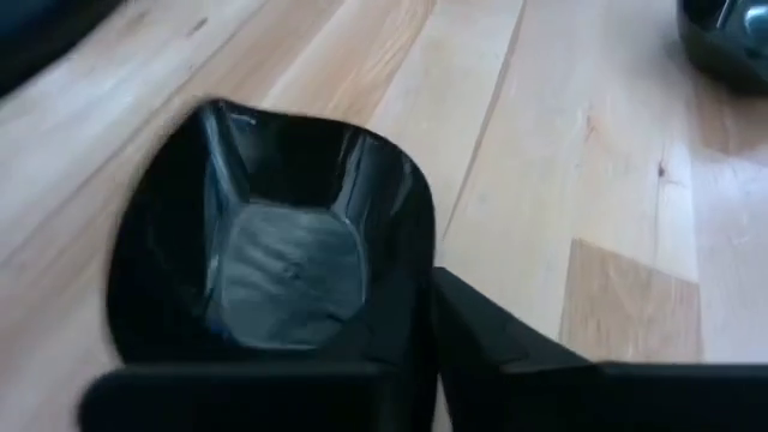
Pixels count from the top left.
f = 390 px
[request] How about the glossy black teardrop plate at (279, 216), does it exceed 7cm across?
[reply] yep
